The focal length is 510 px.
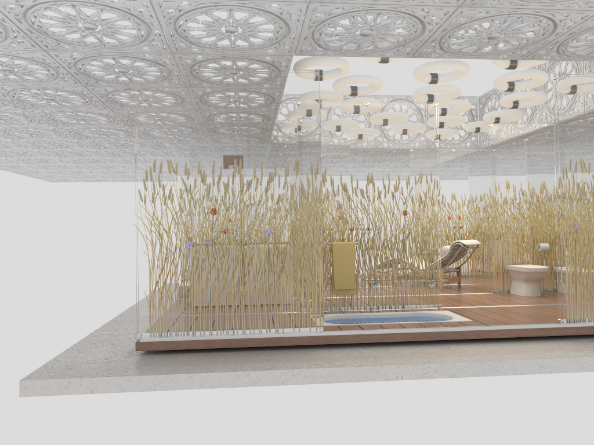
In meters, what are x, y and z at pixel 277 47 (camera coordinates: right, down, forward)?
(-0.19, -1.70, 4.99)

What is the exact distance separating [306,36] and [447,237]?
6679 millimetres

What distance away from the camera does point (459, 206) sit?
1043 cm

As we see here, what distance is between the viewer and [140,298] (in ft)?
16.1

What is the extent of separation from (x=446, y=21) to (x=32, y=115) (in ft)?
20.4

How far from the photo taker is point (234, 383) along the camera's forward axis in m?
4.32

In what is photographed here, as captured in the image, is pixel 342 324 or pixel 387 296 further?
pixel 387 296

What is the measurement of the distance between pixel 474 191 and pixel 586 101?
5.15m

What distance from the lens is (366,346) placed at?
17.0 feet

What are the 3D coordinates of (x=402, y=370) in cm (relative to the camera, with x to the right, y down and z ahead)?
(92, 129, 447)

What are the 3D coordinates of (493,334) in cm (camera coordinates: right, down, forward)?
(201, 115, 527)

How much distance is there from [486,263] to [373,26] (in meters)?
7.21

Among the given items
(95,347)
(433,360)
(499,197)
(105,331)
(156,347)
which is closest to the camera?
(433,360)

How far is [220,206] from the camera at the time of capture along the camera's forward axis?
500 cm

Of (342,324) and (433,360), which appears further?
(342,324)

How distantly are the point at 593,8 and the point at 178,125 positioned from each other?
12.2ft

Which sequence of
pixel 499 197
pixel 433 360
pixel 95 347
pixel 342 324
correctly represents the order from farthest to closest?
pixel 499 197
pixel 342 324
pixel 95 347
pixel 433 360

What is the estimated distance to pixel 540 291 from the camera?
7.94 metres

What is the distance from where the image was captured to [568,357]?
4.65 metres

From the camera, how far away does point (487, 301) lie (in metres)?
7.03

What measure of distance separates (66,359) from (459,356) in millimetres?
3655

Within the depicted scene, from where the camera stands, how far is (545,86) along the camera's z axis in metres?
9.20

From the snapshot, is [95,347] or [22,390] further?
[95,347]
